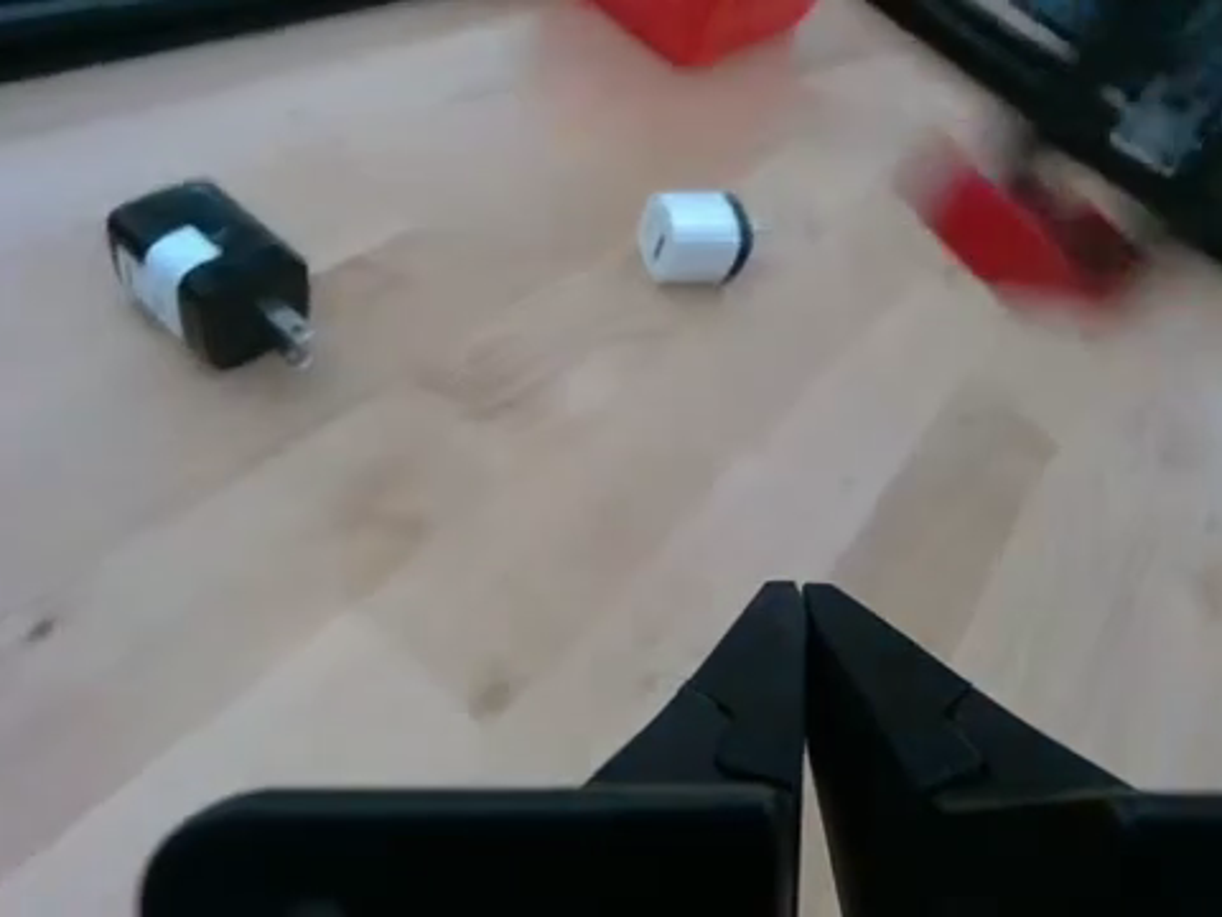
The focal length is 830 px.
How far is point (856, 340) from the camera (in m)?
0.345
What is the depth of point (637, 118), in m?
0.380
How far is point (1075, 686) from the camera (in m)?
0.281
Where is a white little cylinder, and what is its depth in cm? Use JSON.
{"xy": [701, 235], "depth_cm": 30.3}
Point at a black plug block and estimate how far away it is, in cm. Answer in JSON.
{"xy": [207, 268], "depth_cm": 20.9}
